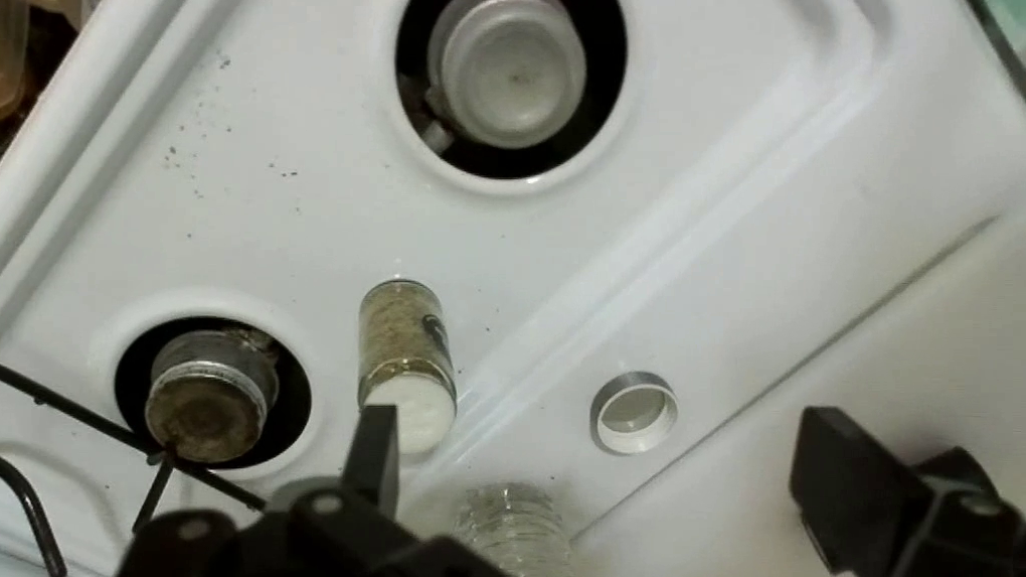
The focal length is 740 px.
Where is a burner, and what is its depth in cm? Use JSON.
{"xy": [208, 412], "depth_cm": 38.3}
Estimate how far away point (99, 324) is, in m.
0.369
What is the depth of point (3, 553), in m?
0.416
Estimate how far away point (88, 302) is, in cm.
36.3
